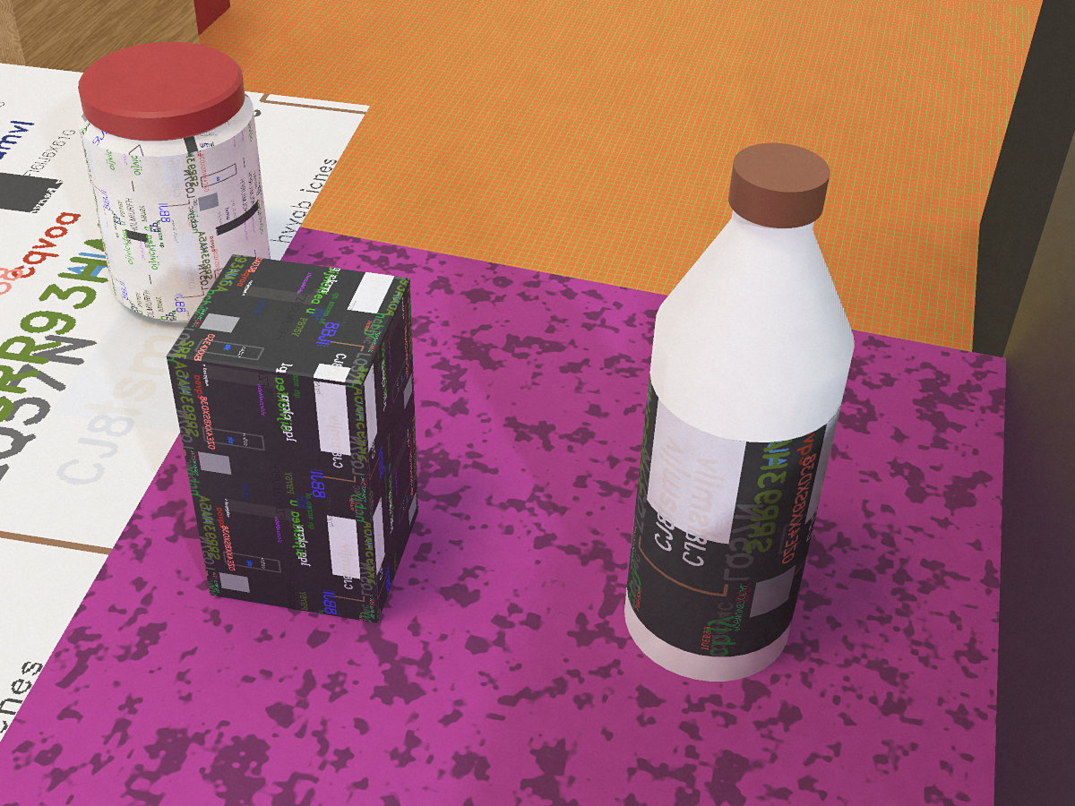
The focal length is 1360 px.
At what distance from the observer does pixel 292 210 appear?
2.576 feet

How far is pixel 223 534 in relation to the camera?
0.53 m

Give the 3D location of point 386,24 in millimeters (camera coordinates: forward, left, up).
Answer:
(2596, 288, 721)

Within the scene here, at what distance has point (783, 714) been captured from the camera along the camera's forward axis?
0.52 metres

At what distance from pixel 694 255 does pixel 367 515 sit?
156.4 cm

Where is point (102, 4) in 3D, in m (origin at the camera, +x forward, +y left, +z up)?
(1.881, 0.600, 0.550)

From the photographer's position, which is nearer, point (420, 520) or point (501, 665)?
point (501, 665)

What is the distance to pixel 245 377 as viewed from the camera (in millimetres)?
478

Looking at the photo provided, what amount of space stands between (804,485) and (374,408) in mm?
156

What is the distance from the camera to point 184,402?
0.49 m

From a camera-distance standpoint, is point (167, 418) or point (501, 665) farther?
point (167, 418)

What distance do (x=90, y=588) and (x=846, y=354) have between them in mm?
320

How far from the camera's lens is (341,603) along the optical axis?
1.792ft

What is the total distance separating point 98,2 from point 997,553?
64.19 inches

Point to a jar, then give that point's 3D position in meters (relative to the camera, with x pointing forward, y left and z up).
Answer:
(171, 172), at (0.637, 0.171, 0.108)

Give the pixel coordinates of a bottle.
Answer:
(738, 428)

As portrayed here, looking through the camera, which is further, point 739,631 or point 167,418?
point 167,418

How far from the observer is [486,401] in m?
0.66

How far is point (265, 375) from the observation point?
476 mm
